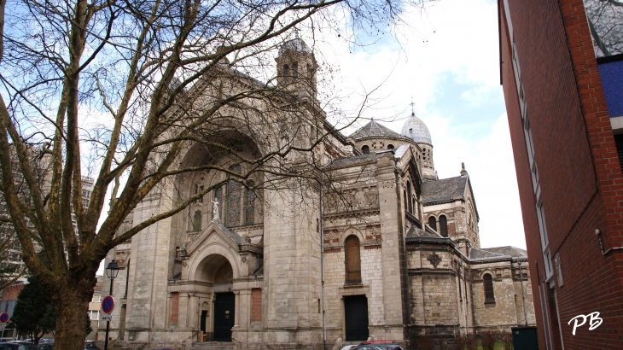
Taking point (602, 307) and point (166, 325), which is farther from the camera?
point (166, 325)

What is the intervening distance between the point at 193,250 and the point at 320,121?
1885 cm

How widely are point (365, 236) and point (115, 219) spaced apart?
57.3 ft

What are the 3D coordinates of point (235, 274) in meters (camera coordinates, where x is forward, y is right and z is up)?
(26.41, -4.11, -5.41)

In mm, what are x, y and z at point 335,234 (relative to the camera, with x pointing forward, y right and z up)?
(26438, 1325, -3230)

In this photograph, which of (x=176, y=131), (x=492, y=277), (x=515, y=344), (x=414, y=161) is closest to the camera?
(x=176, y=131)

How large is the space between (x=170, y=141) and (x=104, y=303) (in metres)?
7.28

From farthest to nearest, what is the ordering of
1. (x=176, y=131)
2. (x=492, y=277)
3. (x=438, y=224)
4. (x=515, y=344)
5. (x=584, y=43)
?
(x=438, y=224) > (x=492, y=277) > (x=515, y=344) > (x=176, y=131) > (x=584, y=43)

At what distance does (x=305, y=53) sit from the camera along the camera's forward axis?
11727mm

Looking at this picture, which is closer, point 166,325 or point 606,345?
point 606,345

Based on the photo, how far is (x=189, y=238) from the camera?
30969mm

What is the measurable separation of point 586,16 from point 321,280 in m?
20.6

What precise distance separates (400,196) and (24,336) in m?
37.2

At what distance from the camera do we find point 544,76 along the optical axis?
958 cm

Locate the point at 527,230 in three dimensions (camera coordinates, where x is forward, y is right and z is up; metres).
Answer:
(22.11, 9.85, -2.51)

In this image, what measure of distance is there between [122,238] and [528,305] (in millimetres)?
37306

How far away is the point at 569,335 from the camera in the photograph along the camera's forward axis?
36.4 feet

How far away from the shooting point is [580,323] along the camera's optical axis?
901 cm

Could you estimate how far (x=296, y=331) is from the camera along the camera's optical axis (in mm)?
23578

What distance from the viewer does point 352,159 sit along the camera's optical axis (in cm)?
2745

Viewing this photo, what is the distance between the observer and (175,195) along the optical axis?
3136 cm

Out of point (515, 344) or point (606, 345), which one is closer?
point (606, 345)

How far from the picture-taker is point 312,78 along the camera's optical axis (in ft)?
38.0
